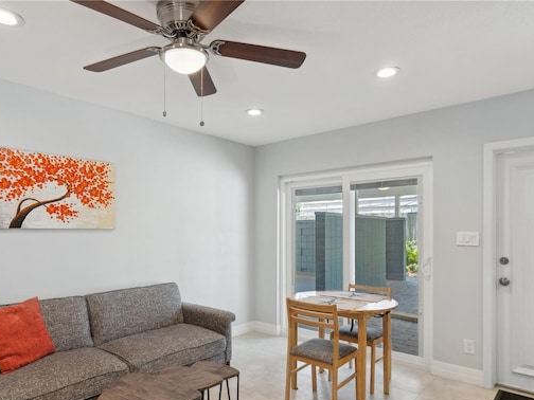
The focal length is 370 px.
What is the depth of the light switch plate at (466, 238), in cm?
328.9
